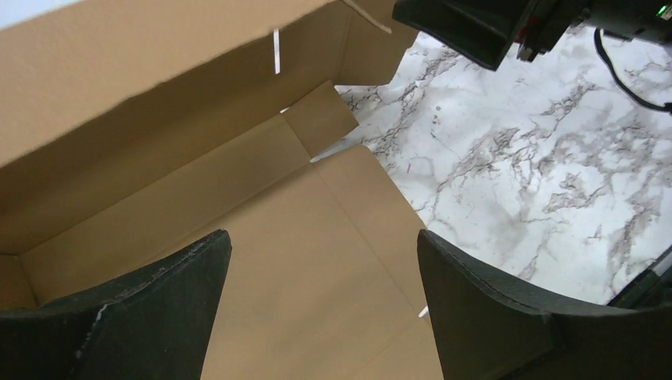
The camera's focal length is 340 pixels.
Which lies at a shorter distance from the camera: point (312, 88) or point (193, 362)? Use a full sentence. Checking point (312, 88) against point (193, 362), the one with less depth is point (193, 362).
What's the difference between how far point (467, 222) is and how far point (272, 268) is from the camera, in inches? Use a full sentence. From the camera, point (467, 222) is more distant than point (272, 268) by 1.9in.
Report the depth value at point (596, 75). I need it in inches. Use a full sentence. Point (596, 75) lies at roughly 17.5in from the camera.
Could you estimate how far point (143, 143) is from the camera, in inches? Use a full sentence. From the lens, point (143, 143) is about 9.6in away.
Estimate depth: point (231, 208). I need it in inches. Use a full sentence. From where the picture was taken, point (231, 208) is about 12.3in away.
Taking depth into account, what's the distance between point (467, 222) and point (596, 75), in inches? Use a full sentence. Between point (467, 222) and point (596, 75), the distance is 11.4in.
